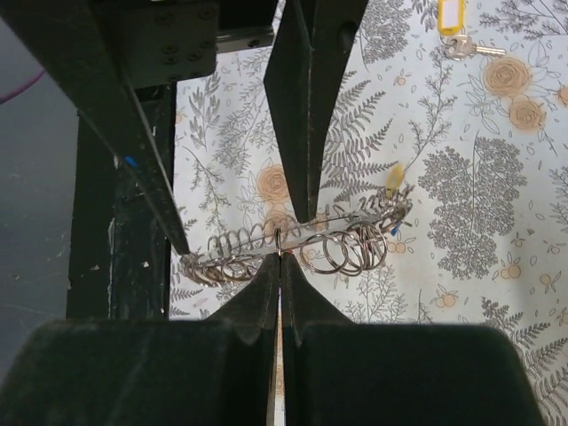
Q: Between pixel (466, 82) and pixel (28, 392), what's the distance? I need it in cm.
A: 38.4 cm.
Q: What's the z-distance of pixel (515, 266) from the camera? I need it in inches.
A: 11.7 in.
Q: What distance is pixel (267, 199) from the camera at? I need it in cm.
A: 35.2 cm.
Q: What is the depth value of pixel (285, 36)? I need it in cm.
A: 12.8 cm.
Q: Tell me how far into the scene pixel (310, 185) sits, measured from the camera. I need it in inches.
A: 5.8 in.
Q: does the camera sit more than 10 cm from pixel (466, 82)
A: Yes.
